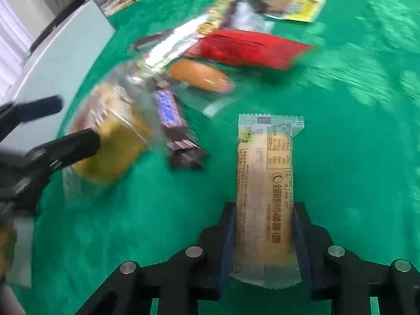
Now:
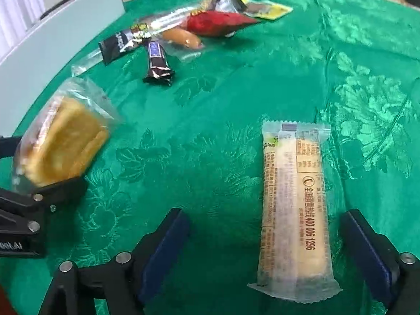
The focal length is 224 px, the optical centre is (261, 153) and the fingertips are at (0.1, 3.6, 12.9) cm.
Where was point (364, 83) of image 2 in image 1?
out of view
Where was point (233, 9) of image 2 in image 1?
[258, 19]
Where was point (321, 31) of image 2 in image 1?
[374, 34]
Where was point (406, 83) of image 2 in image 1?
out of view
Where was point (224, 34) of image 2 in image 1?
[260, 67]
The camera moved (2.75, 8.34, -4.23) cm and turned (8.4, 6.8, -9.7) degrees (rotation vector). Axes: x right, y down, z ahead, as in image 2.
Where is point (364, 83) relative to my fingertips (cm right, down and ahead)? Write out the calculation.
Same point in image 1: out of view, so can't triangulate
Depth by eye: about 18.2 cm
Right of the camera: about 9.4 cm
Down from the camera: about -6.4 cm
Offset = (right, down, depth) - fingertips = (9.4, -6.4, 18.2) - (0.1, 3.6, 12.9) = (9.3, -10.0, 5.3) cm
Between the fingers? no
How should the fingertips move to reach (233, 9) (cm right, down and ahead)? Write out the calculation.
Same point in image 1: (258, 19)
Lens distortion: too large to triangulate
Depth by eye: about 23.2 cm
Right of the camera: about -3.4 cm
Down from the camera: about -17.7 cm
Offset = (right, down, depth) - fingertips = (-3.4, -17.7, 23.2) - (0.1, 3.6, 12.9) = (-3.5, -21.3, 10.3) cm
Between the fingers? no
